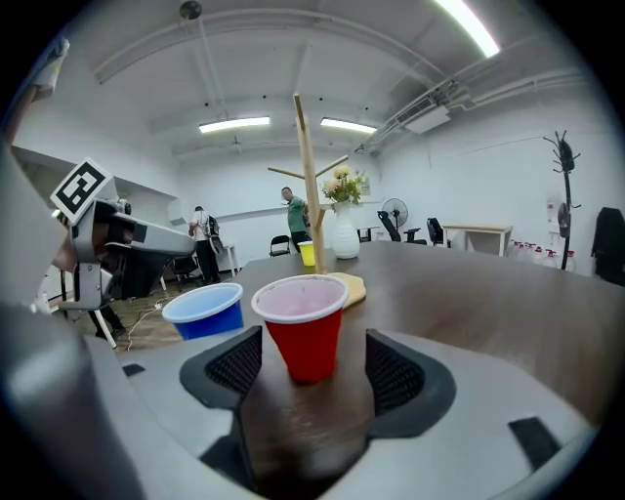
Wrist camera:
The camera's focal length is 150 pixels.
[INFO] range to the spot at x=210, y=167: 287 centimetres
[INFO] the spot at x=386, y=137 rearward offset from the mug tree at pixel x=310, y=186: 295 centimetres
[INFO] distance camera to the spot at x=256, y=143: 275 centimetres
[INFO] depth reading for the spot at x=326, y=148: 351 centimetres
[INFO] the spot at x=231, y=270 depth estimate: 323 centimetres
